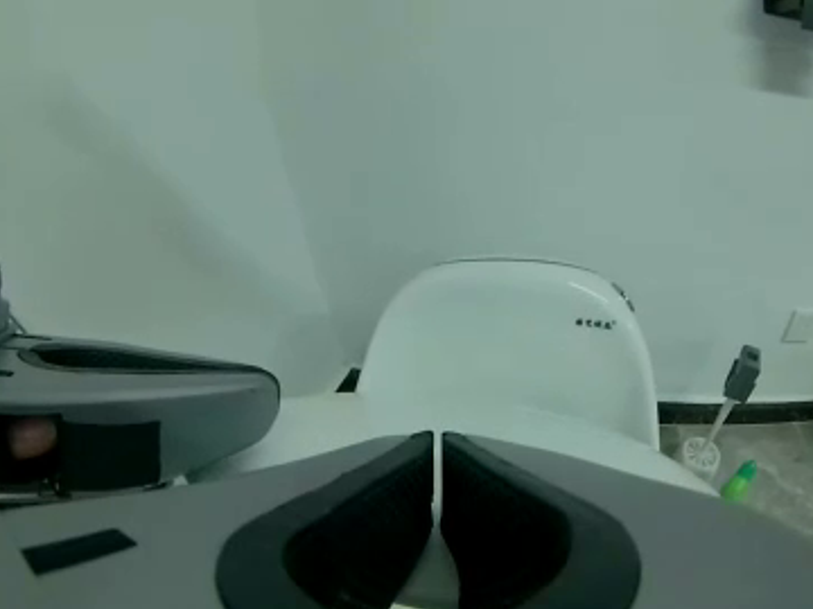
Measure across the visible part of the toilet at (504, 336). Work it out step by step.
Real size ≈ 36.6 cm
Edges: (382, 314), (648, 363)
Apparent size = √((648 − 382)² + (363 − 314)²) = 270 px
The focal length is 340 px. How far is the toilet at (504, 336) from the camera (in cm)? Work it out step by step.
Depth = focal length × real size / apparent size = 340 × 36.6 / 270 = 46.1 cm
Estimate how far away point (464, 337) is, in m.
0.466
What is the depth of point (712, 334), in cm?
67.6
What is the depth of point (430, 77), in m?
0.615
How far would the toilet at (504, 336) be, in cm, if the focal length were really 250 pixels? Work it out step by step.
Depth = focal length × real size / apparent size = 250 × 36.6 / 270 = 33.9 cm
